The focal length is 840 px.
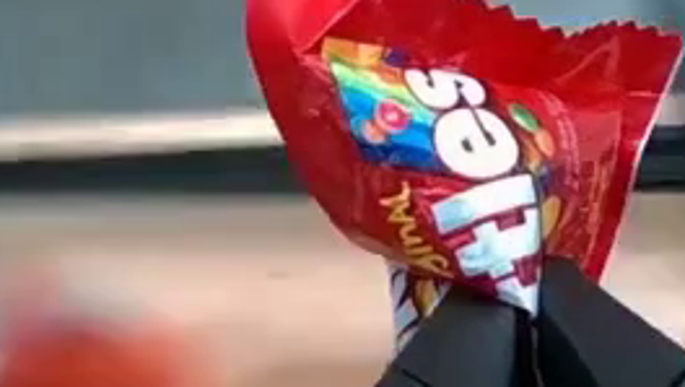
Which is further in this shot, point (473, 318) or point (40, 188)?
point (40, 188)

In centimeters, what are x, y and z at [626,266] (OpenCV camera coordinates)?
(10.7, 2.7, 30.8)

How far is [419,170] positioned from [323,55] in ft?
0.059

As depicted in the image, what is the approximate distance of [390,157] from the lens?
0.097 m

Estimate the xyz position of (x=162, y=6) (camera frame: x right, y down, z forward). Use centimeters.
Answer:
(-33.2, -35.2, 161.1)

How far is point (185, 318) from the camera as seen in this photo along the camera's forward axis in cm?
36.8

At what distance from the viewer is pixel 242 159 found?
0.375 meters

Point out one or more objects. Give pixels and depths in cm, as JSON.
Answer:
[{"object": "red candy packet", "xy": [460, 136], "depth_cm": 9.9}]

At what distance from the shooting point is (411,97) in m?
0.101

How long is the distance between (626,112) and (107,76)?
1561 mm

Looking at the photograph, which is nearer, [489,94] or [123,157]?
[489,94]

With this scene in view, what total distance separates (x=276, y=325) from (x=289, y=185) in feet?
0.196

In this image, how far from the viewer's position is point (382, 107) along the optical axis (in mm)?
99

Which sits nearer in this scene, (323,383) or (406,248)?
(406,248)

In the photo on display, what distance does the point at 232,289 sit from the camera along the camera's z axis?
36.6 cm

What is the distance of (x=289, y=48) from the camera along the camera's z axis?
0.331ft

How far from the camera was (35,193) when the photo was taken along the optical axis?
1.376 ft

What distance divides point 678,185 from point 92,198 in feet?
0.862
